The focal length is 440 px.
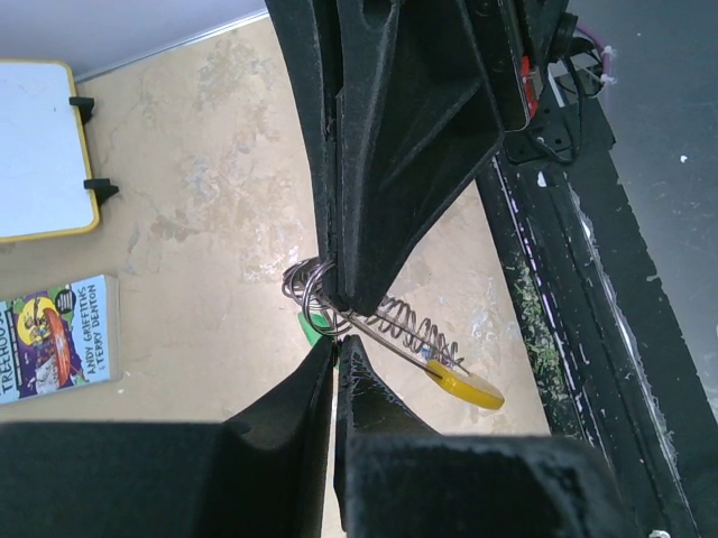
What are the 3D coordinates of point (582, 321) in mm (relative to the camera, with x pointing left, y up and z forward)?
(-220, -49, 437)

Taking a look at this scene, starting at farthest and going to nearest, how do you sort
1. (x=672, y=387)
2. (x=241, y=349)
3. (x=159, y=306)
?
(x=159, y=306) > (x=241, y=349) > (x=672, y=387)

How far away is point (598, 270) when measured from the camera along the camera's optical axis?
1.454ft

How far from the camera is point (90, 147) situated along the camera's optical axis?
63.3cm

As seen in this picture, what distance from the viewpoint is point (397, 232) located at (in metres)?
0.133

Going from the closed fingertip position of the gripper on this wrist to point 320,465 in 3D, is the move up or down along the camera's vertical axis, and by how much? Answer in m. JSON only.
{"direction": "down", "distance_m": 0.018}

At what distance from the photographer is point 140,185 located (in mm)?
596

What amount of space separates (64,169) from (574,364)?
2.192ft

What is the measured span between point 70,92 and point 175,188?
0.772 ft

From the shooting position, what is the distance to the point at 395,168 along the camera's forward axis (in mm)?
126

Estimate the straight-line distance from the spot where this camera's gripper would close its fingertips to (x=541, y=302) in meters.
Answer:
0.361

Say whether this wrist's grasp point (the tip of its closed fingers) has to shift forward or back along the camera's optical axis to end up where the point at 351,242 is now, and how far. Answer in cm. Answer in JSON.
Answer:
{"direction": "back", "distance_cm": 2.7}

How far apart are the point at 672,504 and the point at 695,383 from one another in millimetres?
109

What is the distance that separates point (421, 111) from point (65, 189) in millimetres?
597

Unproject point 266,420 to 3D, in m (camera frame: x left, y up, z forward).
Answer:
(0.018, -0.027, 0.078)

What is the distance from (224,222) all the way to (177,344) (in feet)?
0.528

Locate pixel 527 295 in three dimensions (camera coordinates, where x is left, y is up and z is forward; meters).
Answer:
(-0.174, -0.024, 0.465)

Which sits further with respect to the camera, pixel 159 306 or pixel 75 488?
pixel 159 306

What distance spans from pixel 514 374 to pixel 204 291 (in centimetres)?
36.9

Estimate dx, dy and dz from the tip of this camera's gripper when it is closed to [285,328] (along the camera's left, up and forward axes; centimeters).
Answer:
(8.3, -4.0, 35.4)

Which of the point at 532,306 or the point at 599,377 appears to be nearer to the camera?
the point at 599,377

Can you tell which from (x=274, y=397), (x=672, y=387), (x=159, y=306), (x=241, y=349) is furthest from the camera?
(x=159, y=306)

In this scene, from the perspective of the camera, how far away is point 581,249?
452 millimetres

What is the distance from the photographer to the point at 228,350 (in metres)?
0.510

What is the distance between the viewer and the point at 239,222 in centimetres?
55.0

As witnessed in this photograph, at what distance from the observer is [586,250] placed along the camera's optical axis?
0.450 meters

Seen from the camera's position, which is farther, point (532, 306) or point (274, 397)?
point (532, 306)
